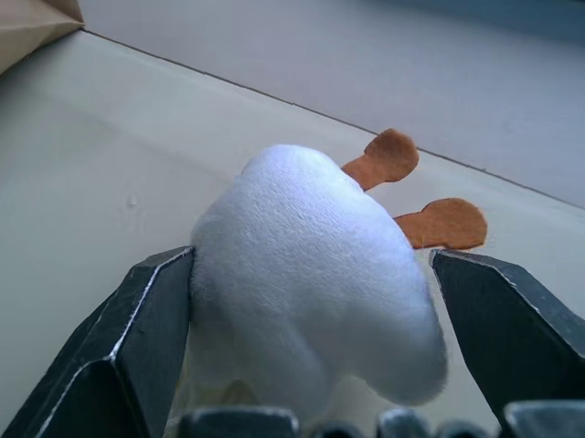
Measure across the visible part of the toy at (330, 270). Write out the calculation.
Real span ≈ 6.3 cm
Edge pixels: (192, 232), (431, 299)
Span in pixels = sqrt((431 - 192)^2 + (299 - 232)^2) = 248 px
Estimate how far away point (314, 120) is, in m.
0.159
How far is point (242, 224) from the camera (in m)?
0.089
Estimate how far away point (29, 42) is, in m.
0.179
